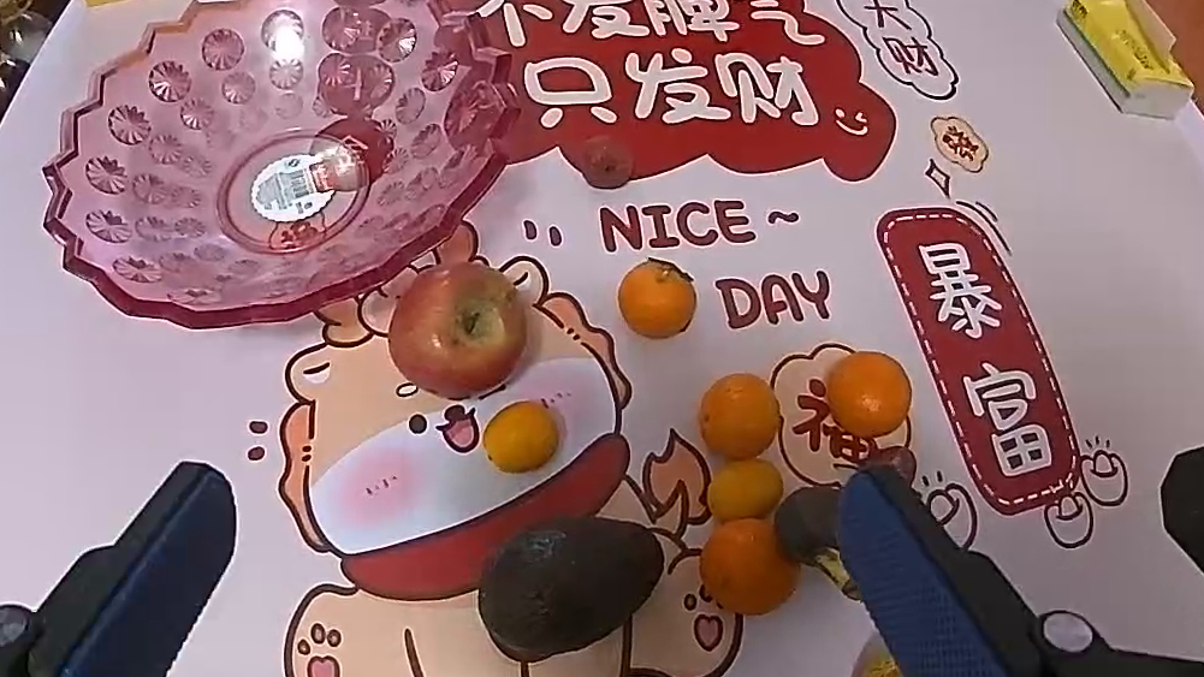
[request] Can you confirm whether the red apple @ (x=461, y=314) is narrower than 4 cm? (Y/N)
[reply] N
[request] Using the red apple as the anchor, which vertical direction in the image is the dark avocado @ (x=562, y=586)? Answer up or down.
[reply] down
